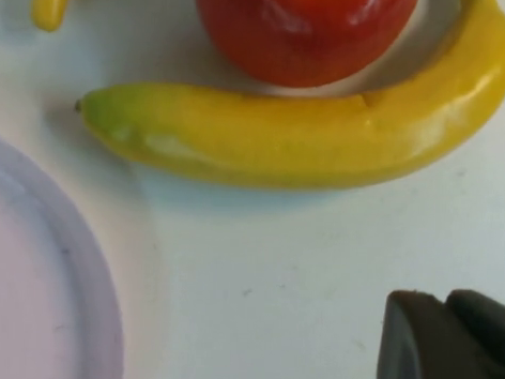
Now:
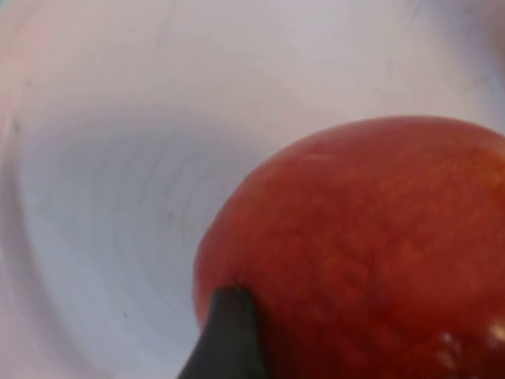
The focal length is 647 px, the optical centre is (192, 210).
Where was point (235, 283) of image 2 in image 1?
moved
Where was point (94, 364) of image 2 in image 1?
out of view
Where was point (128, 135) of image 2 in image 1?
out of view
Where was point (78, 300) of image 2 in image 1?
out of view
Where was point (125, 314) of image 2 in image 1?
out of view
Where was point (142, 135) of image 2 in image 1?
out of view
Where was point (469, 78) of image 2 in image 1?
out of view
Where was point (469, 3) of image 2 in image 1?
out of view
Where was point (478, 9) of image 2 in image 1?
out of view
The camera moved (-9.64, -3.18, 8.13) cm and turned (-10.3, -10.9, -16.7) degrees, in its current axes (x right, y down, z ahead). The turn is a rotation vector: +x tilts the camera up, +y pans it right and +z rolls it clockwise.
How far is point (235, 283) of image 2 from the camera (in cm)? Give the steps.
In image 1: it moved, so can't triangulate
Estimated depth ≈ 11.0 cm
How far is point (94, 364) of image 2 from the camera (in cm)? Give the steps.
In image 1: out of view, so can't triangulate
Estimated depth ≈ 21.0 cm
